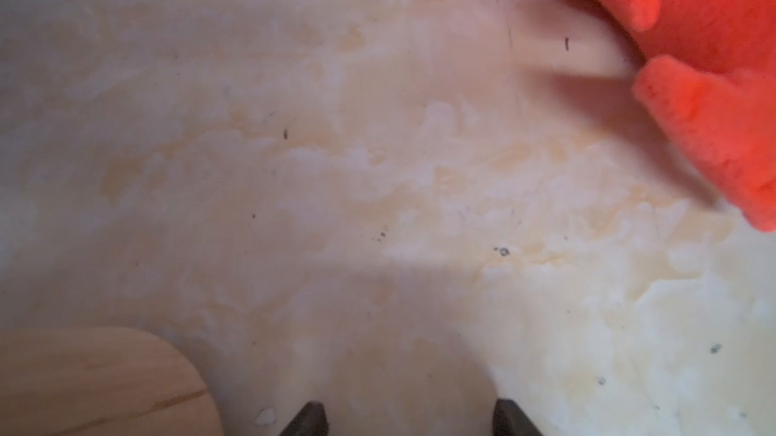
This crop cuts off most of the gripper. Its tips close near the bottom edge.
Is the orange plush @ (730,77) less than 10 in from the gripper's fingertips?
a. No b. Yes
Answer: b
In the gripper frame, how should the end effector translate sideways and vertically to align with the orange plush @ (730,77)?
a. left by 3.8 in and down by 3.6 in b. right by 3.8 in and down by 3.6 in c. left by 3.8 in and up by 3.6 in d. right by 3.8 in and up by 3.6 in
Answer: d
